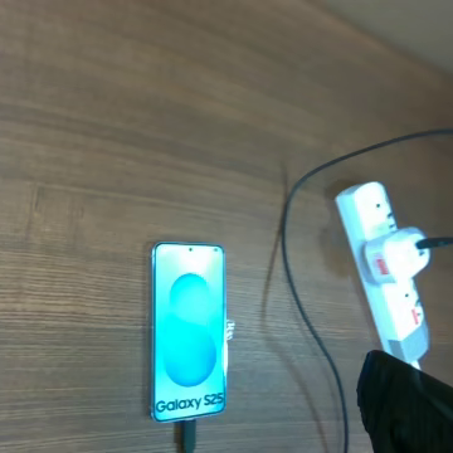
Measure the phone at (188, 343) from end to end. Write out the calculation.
Physical size ≈ 14.6 cm
Opposite edges: (188, 243), (188, 418)
Apparent size = 418 − 243 = 175 px
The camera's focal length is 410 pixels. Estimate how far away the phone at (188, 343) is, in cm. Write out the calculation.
Distance from the camera = focal length × physical size ÷ apparent size = 410 × 14.6 ÷ 175 = 34.2 cm
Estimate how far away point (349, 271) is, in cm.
45.8
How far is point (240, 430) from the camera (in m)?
0.37
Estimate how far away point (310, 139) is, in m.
0.46
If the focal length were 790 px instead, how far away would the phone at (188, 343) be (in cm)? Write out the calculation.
Distance from the camera = focal length × physical size ÷ apparent size = 790 × 14.6 ÷ 175 = 65.9 cm
